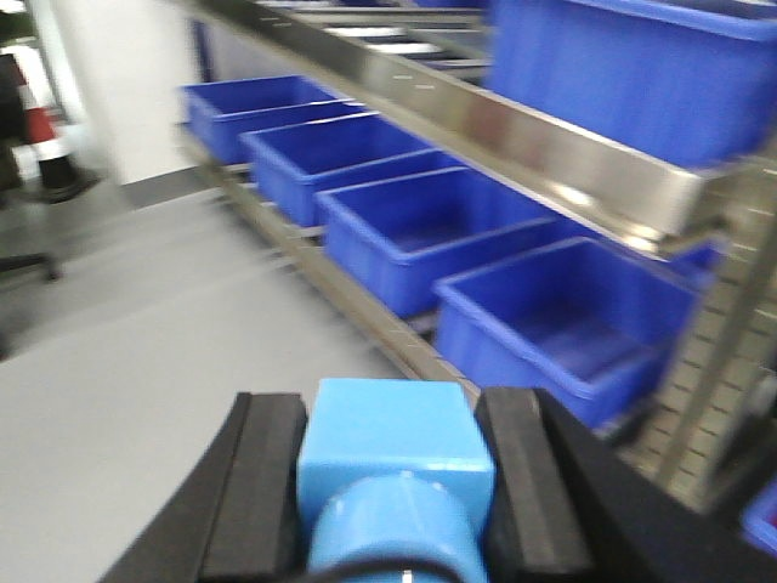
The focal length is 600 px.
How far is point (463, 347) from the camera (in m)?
1.141
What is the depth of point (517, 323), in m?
1.351
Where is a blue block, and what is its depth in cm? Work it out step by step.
Location: (370, 428)
Endpoints: (300, 455), (489, 457)
Apparent size = √((489 - 300)² + (457 - 455)²) = 189 px
Actual size ≈ 3.1 cm
Depth = focal length · actual size / apparent size = 600 · 3.1 / 189 = 9.8 cm
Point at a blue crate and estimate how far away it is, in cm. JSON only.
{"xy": [673, 79], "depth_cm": 61.6}
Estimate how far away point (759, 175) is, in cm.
62.5
